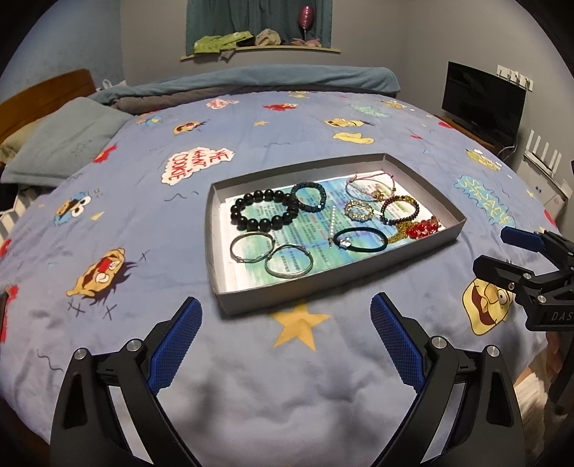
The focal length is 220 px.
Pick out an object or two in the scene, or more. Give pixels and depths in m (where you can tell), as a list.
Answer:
- folded blanket [269, 77]: 0.955 m
- shallow grey box [427, 187]: 0.271 m
- rhinestone ring [359, 209]
- black bead bracelet [265, 210]
- dark hair tie [360, 240]
- blue cartoon-print cover [251, 377]: 0.152 m

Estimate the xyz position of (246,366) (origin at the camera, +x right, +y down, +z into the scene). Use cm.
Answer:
(-3.3, 10.5, 15.7)

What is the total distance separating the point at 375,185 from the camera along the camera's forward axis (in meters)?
0.325

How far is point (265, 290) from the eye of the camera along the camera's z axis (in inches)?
6.71

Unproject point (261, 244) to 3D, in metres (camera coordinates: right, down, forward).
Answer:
(-0.029, 0.008, 0.246)

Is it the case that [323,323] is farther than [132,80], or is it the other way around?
[132,80]

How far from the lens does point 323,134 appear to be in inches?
19.36

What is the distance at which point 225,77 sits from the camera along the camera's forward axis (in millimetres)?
900

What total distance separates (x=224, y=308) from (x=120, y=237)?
0.729 ft

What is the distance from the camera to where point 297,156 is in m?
0.404

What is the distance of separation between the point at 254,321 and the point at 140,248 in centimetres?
19.2

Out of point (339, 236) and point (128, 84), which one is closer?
point (339, 236)

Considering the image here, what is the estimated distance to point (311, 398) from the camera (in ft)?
0.475

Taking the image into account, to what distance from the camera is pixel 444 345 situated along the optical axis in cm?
6.2

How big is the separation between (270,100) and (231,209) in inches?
30.32

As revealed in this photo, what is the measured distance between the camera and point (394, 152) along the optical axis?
0.428 meters

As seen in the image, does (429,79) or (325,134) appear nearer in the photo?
(325,134)

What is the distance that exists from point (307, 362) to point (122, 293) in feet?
0.667
